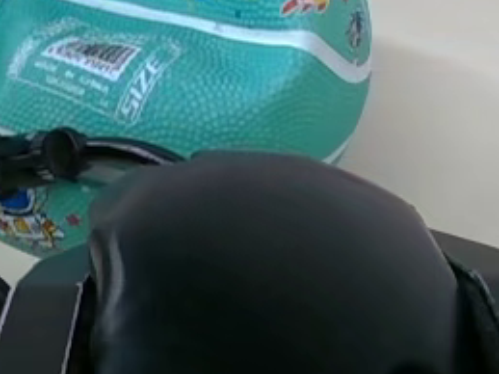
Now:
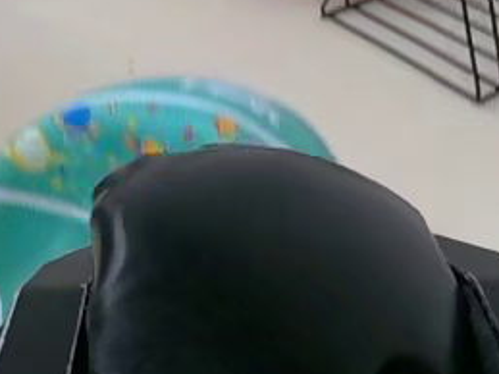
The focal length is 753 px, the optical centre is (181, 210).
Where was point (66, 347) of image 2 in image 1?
on the gripper
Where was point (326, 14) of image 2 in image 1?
out of view
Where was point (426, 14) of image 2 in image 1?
out of view
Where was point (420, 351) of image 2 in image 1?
on the gripper
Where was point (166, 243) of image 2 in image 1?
on the gripper
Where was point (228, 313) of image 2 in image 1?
on the gripper
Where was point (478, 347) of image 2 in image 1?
on the gripper
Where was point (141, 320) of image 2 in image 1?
on the gripper
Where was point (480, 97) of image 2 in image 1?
out of view
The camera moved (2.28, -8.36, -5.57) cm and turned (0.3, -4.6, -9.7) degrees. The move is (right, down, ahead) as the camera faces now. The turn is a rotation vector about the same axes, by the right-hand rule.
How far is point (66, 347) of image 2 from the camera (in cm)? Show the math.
Match in image 1: it moves with the camera, so can't triangulate
Estimated depth ~ 6.6 cm
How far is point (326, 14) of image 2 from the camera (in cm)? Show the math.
Match in image 1: out of view, so can't triangulate
Estimated depth ~ 69.2 cm
